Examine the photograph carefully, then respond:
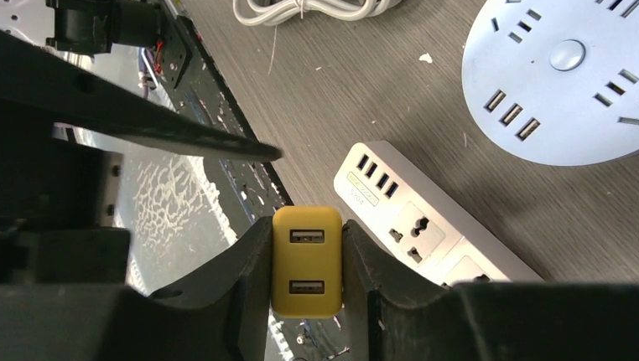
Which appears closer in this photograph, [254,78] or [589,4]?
[589,4]

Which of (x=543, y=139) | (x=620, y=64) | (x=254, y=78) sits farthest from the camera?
(x=254, y=78)

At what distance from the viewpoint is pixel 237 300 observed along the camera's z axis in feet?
0.242

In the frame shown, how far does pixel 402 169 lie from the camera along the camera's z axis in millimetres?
259

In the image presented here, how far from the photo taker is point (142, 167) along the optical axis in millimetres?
644

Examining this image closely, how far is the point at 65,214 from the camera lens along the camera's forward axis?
0.155 m

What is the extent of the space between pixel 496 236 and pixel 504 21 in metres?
0.131

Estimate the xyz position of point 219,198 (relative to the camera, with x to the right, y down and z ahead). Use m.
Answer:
(-0.130, 0.023, 0.469)

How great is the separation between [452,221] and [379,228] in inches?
2.12

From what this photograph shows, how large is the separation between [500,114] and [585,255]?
9.4 cm

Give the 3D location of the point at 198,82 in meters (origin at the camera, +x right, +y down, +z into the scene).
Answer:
(-0.162, -0.131, 0.481)

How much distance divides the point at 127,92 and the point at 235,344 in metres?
0.108

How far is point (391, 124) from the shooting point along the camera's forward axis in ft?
0.931

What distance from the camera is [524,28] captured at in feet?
0.615

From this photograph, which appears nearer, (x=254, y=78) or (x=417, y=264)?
(x=417, y=264)

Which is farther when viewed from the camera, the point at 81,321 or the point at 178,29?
the point at 178,29

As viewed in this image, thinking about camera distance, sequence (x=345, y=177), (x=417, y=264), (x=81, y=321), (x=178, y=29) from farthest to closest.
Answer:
1. (x=178, y=29)
2. (x=345, y=177)
3. (x=417, y=264)
4. (x=81, y=321)

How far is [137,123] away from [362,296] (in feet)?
0.350

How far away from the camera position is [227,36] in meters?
0.424

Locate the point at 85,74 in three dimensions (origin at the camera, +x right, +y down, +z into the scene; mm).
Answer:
(-83, -38, 127)

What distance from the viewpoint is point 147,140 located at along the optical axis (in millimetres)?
145

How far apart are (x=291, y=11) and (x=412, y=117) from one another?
0.457 feet

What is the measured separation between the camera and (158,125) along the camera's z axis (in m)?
0.139
